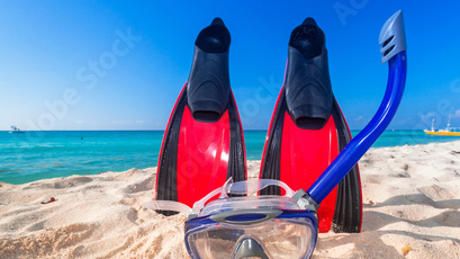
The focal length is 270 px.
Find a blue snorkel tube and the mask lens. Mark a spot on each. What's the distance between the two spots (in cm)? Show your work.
Blue snorkel tube: at (382, 114), depth: about 39.5 cm
Mask lens: at (268, 234), depth: about 37.0 cm
Gap across the image: about 23.9 cm
Depth gap = 39.5 - 37.0 = 2.5 cm
Total distance = sqrt(gap across the image^2 + depth gap^2) = sqrt(23.9^2 + 2.5^2) = 24.0 cm
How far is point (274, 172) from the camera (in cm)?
57.1
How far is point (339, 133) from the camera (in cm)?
54.7
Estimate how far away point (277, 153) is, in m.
0.58
